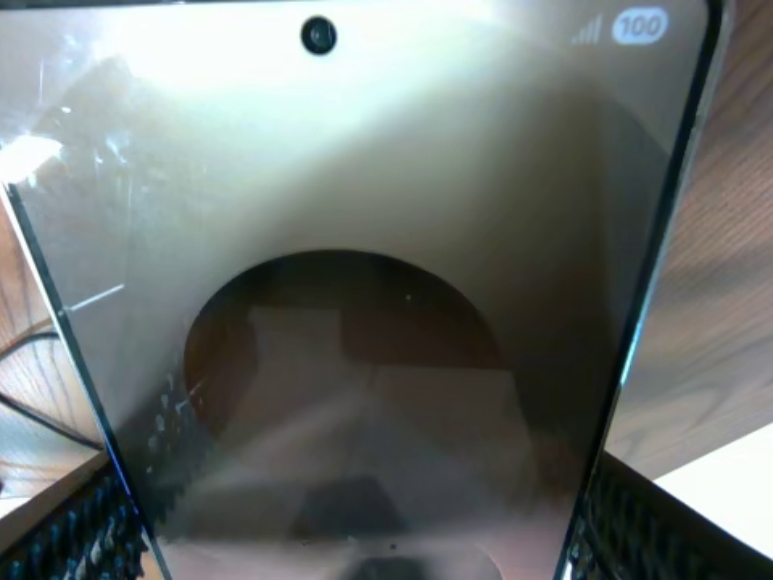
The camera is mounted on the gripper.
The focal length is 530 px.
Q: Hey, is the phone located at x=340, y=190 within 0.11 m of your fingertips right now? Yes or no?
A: Yes
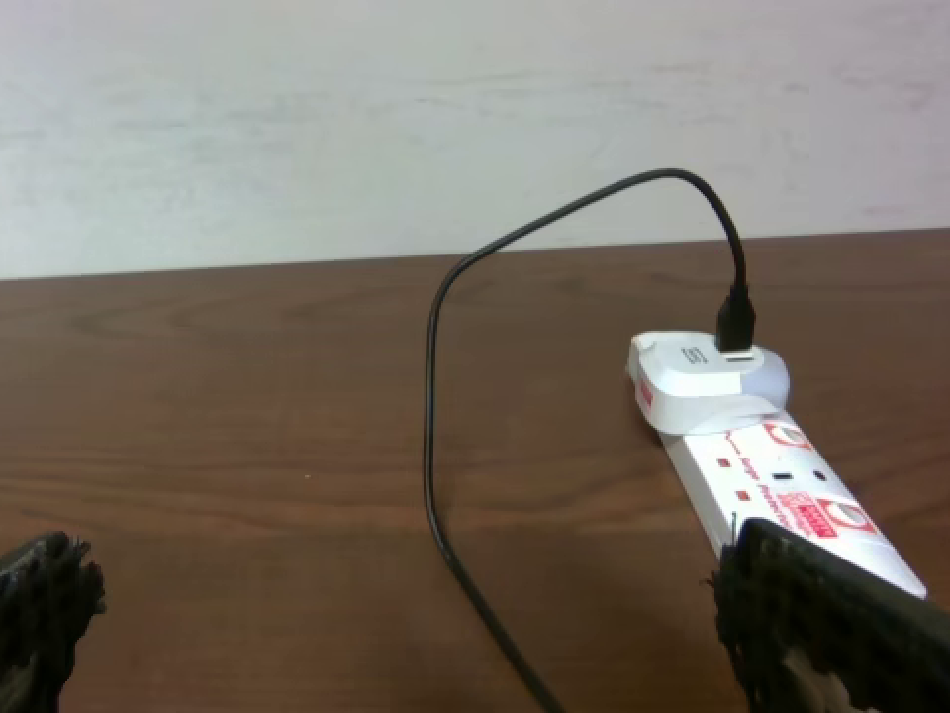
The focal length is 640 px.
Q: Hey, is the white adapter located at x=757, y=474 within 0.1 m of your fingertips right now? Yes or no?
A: No
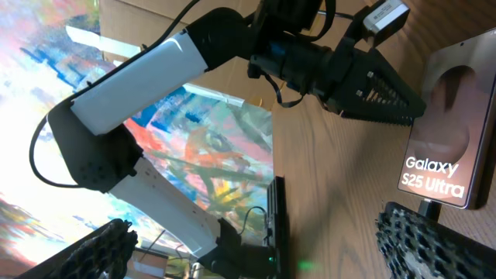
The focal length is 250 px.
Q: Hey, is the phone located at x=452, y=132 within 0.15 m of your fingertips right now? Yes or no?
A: No
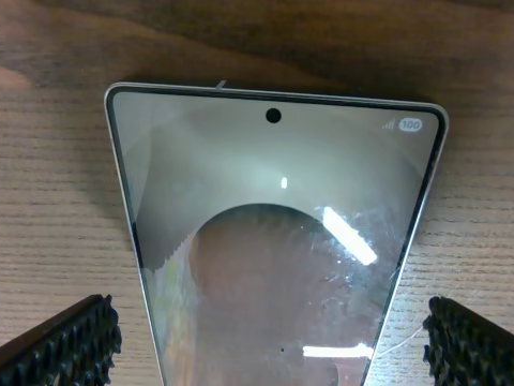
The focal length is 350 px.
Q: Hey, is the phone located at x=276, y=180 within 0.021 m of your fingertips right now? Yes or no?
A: No
